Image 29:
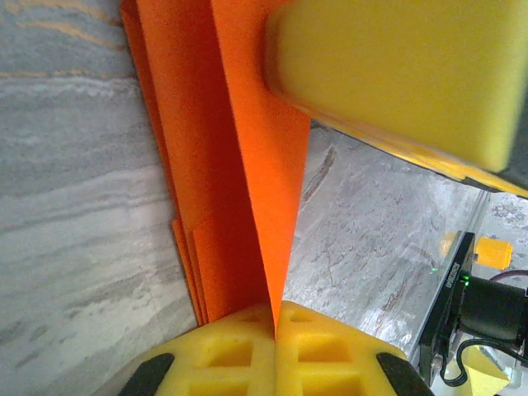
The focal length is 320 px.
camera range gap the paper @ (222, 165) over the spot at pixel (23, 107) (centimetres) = 2.5
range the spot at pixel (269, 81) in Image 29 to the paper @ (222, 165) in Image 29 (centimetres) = 2.0
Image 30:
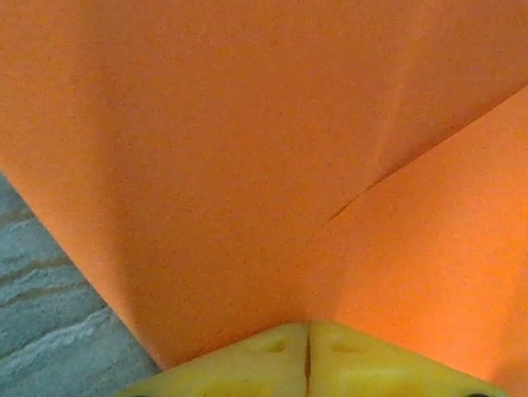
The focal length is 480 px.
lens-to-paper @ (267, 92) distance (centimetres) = 8.1
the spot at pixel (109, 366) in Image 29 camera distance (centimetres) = 6.2
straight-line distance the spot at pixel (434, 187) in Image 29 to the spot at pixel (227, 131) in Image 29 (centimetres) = 22.1
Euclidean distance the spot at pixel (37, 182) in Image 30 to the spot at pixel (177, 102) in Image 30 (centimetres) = 2.2
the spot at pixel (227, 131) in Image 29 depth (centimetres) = 6.9
